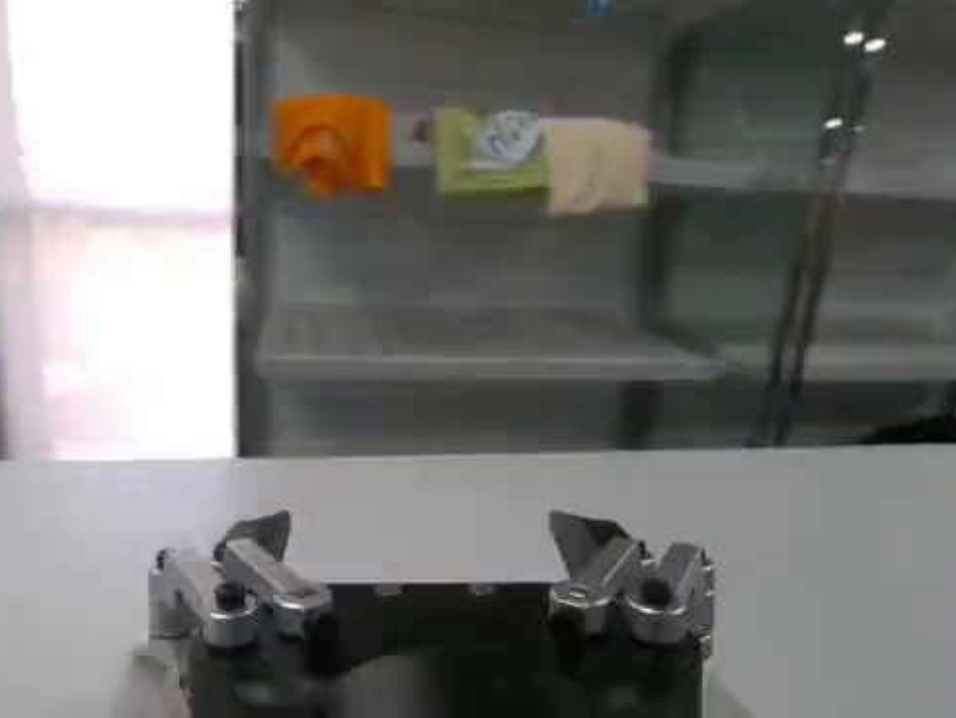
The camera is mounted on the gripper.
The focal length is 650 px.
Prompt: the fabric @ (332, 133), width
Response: 18.1 cm

